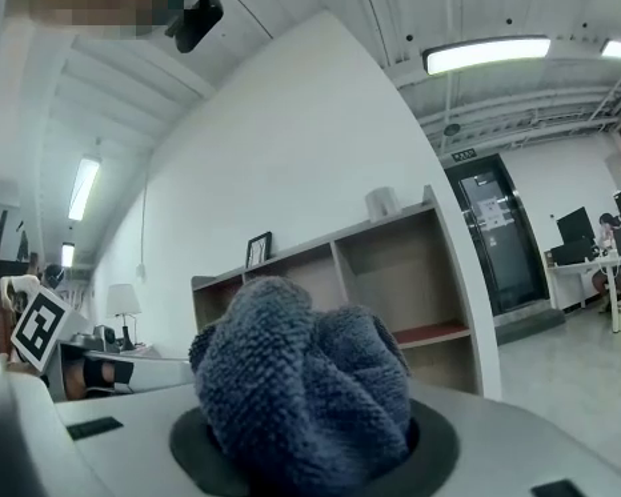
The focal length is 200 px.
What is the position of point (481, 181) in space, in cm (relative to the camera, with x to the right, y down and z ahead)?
(275.1, -114.5, 259.8)

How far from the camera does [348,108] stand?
27.67 inches

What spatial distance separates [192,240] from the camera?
1048mm

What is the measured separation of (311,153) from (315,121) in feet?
0.52

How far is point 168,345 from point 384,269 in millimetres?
1384

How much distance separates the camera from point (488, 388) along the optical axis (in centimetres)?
35.7

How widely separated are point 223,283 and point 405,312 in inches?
24.83

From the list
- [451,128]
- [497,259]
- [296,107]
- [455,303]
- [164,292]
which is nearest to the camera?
[455,303]

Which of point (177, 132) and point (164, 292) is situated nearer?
point (164, 292)

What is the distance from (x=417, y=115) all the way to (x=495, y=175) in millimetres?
1847

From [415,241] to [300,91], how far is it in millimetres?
872

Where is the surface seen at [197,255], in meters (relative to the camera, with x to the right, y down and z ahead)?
(-0.602, 0.028, 1.004)

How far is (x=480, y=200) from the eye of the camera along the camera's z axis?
2.59m

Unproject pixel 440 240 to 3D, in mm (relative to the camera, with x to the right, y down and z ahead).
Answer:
(315, -24, 436)

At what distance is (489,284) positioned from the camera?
2353mm

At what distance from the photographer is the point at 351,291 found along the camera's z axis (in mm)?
498

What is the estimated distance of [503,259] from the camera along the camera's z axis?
2.30 m

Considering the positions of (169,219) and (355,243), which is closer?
(355,243)

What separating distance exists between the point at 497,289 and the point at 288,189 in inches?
131.41

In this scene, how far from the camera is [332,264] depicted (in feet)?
2.07

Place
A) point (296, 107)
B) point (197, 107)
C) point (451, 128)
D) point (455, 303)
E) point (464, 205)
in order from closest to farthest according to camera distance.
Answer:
1. point (455, 303)
2. point (296, 107)
3. point (197, 107)
4. point (451, 128)
5. point (464, 205)

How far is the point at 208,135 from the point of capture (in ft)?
3.86

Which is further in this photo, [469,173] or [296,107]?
[469,173]
